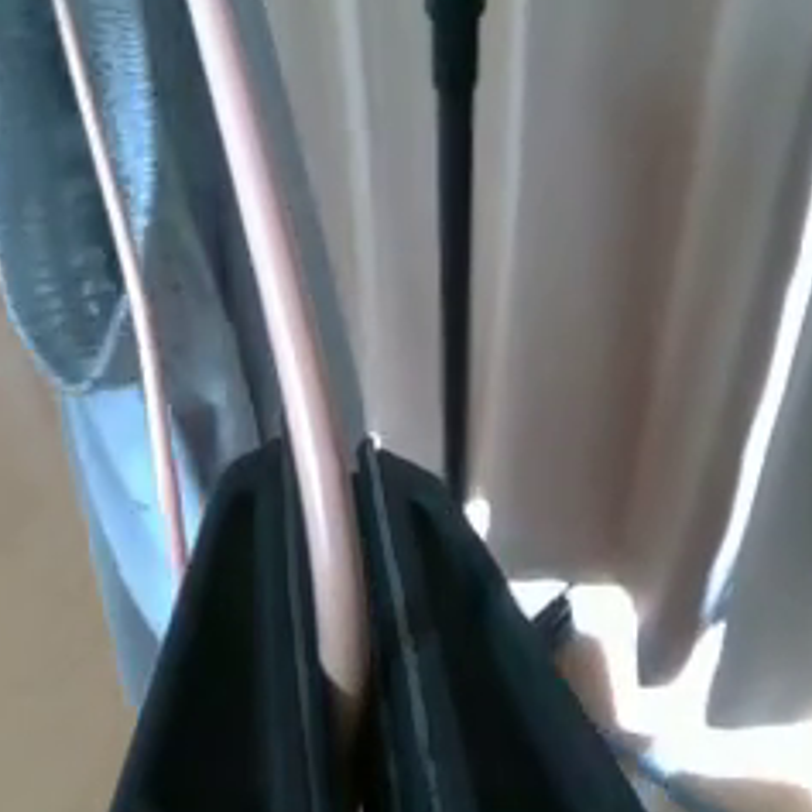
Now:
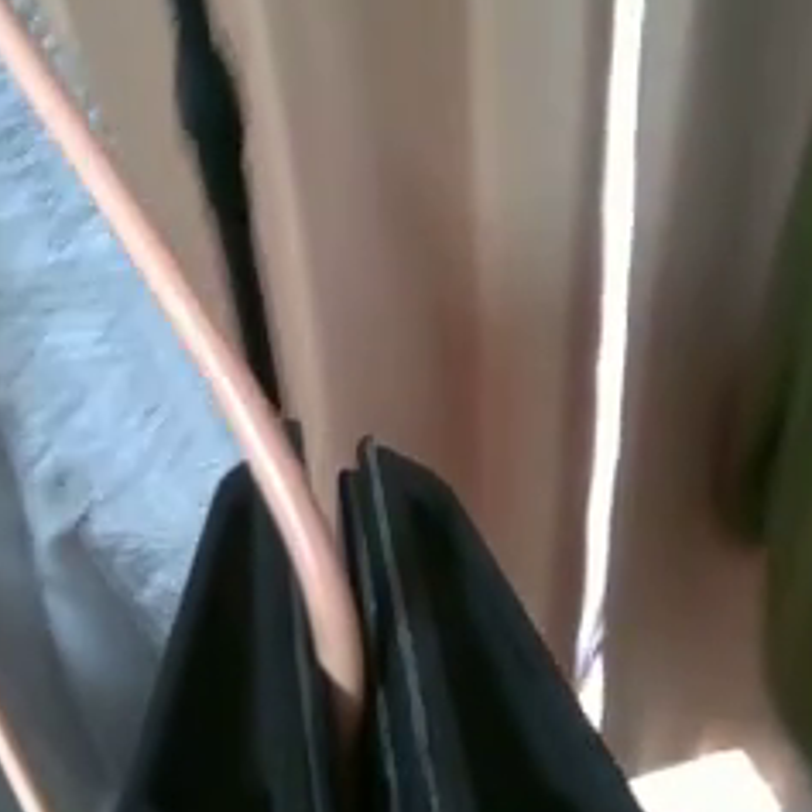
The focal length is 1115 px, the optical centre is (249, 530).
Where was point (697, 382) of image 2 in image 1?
out of view
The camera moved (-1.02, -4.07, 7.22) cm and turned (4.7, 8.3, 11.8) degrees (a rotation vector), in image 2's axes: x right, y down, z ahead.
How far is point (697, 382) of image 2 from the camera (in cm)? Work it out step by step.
Match in image 1: out of view, so can't triangulate
Depth by eye ≈ 64.4 cm
